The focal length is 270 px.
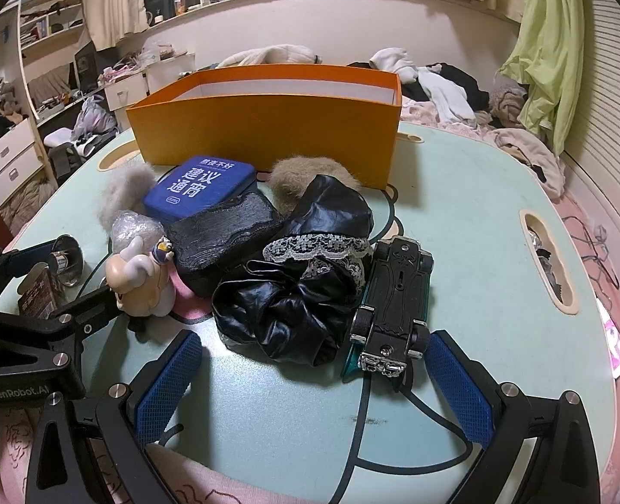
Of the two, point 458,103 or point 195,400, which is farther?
point 458,103

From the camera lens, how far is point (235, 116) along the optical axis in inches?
6.87

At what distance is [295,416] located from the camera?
91mm

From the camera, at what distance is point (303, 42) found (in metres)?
1.01

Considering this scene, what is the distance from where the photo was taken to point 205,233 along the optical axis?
0.12 m

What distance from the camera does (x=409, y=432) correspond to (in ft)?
0.27

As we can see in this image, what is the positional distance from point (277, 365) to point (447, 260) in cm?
11.1

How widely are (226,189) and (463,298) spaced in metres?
0.15

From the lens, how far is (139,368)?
3.94 inches

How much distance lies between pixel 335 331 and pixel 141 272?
87 mm

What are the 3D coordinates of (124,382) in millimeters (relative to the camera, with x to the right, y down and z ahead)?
(-90, 62, 94)

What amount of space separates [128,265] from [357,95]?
271 millimetres

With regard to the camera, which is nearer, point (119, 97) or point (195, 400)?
point (195, 400)

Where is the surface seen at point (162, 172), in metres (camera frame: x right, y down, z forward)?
(-0.138, -0.075, 0.215)

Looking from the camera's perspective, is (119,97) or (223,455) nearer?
(223,455)

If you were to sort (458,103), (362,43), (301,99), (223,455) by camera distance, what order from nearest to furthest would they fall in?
(223,455) < (301,99) < (458,103) < (362,43)

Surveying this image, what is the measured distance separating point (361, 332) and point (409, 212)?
0.11m

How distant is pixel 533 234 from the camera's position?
0.16 metres

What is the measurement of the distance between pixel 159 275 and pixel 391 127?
0.16m

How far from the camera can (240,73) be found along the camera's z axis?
0.826 ft

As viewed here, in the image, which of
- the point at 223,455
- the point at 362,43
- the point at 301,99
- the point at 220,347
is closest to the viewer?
the point at 223,455

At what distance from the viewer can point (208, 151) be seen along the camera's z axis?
202mm

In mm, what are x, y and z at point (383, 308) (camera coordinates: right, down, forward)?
(29, 22, 101)
